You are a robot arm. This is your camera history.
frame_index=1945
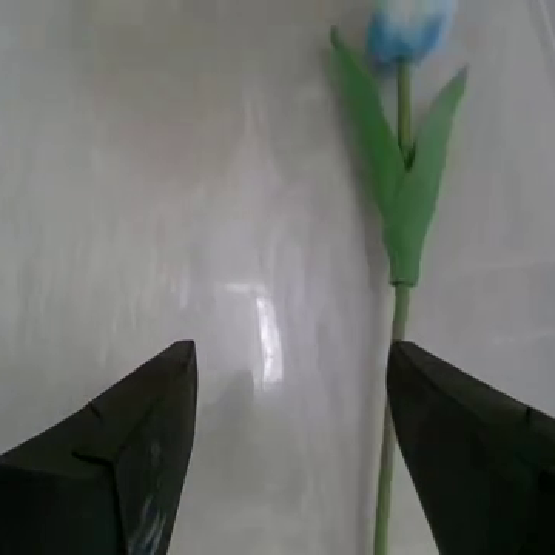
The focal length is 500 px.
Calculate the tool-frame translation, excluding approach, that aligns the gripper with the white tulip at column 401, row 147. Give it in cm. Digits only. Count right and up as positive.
[+5.1, +3.5]
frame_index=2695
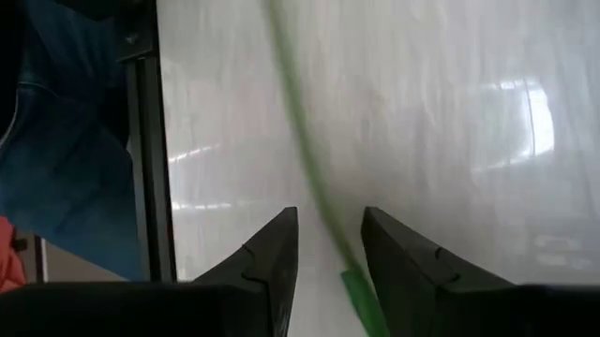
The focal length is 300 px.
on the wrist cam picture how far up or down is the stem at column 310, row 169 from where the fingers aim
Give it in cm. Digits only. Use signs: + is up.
+1.6
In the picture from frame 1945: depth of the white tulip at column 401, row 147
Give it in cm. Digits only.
19.9
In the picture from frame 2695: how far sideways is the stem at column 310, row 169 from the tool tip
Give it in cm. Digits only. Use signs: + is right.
-0.8
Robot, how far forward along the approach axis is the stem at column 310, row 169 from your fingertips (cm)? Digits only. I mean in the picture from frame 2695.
0.9
